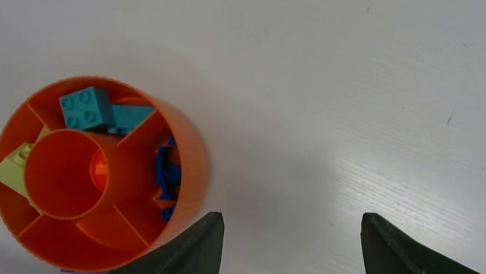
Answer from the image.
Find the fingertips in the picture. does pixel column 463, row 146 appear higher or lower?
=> In the picture, pixel column 463, row 146 appears higher than the fingertips.
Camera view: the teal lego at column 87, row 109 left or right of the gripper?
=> Left, I think.
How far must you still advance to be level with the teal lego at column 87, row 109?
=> 0.146 metres more.
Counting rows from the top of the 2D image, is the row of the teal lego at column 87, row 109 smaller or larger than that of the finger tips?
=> The row number is smaller for the teal lego at column 87, row 109.
